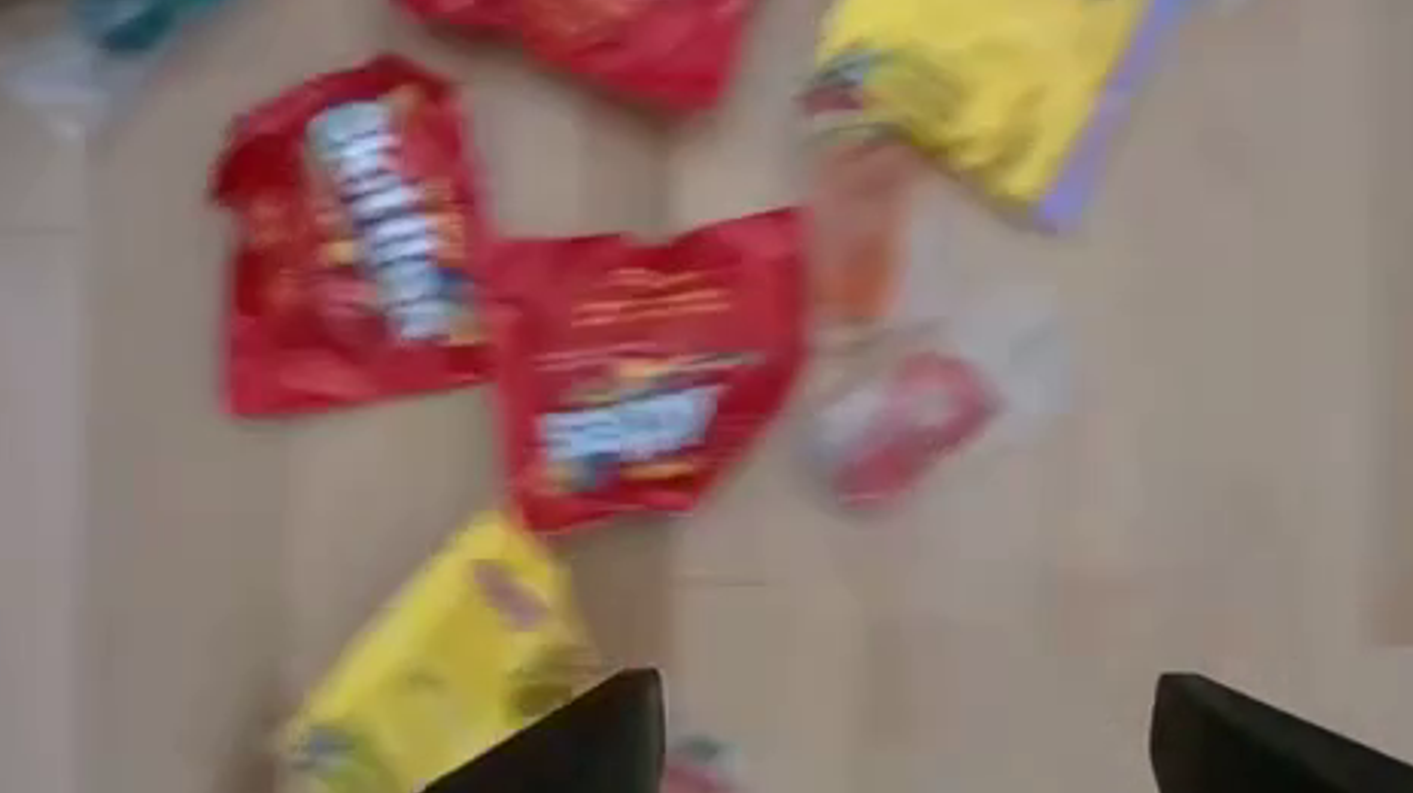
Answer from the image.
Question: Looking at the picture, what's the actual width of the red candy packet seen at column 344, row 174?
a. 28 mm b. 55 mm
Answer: b. 55 mm

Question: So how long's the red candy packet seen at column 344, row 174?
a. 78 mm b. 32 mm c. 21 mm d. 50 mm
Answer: a. 78 mm

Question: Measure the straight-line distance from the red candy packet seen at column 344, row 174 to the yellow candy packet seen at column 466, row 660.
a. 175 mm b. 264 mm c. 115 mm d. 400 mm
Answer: c. 115 mm

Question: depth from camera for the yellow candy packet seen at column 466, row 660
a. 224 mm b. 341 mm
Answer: a. 224 mm

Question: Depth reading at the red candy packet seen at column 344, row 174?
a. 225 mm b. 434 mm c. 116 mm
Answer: a. 225 mm

